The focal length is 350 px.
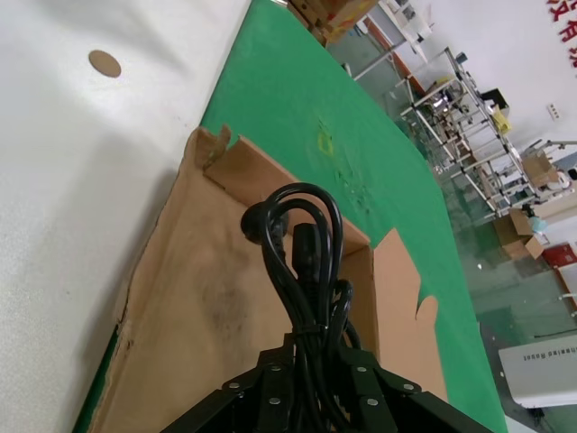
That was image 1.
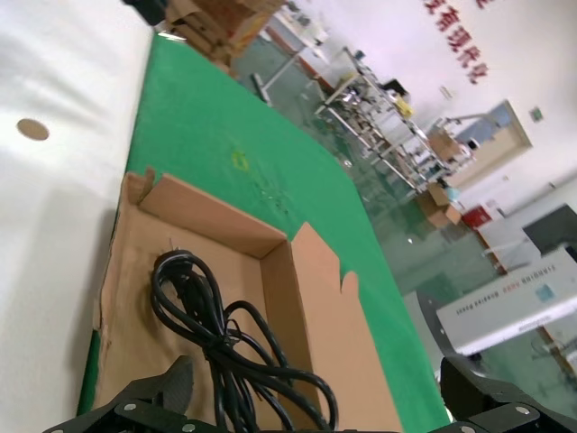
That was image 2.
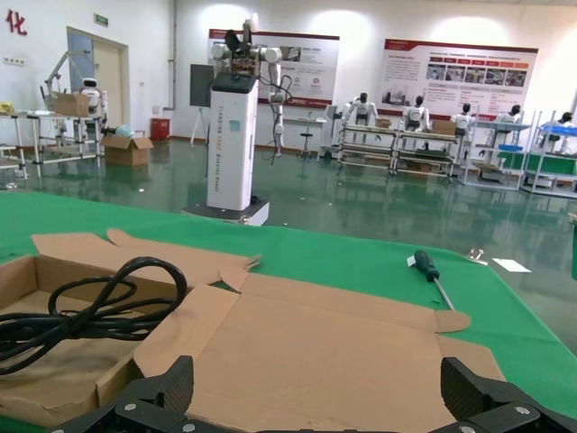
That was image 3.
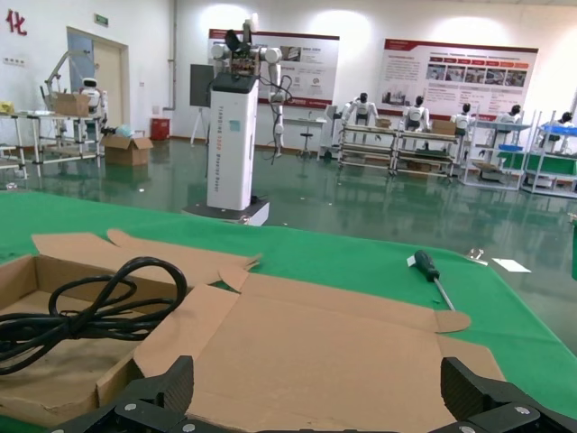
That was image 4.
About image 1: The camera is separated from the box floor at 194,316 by 242 mm.
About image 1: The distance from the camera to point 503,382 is 1941 mm.
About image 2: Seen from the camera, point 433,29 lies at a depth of 4785 mm.
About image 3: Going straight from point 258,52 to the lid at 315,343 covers 2567 mm.
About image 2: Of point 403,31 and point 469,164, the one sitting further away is point 469,164.
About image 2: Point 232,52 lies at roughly 1792 mm from the camera.
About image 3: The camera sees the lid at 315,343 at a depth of 360 mm.
